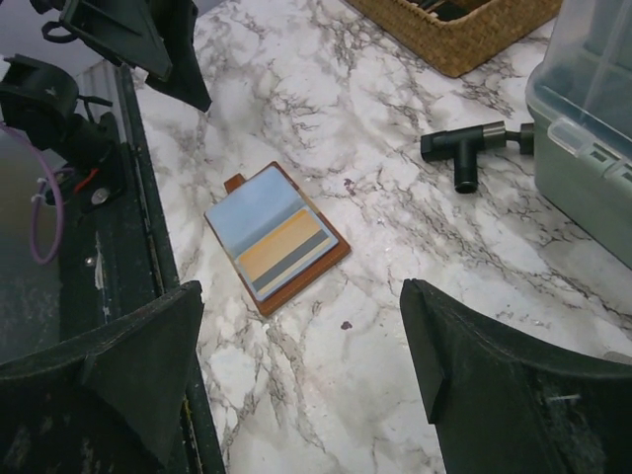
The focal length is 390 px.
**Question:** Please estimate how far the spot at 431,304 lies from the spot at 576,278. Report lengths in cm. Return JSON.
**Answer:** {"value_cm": 23.4}

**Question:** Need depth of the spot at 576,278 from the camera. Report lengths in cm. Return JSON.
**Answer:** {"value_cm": 28.9}

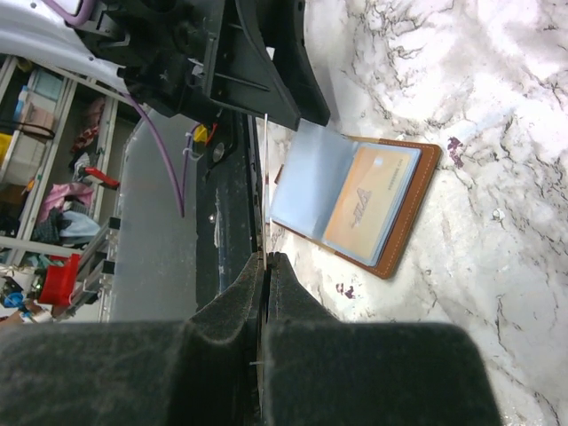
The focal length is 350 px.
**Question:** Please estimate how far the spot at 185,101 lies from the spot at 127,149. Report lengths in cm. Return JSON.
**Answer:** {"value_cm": 58.5}

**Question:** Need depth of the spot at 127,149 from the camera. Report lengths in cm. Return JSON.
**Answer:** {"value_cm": 99.4}

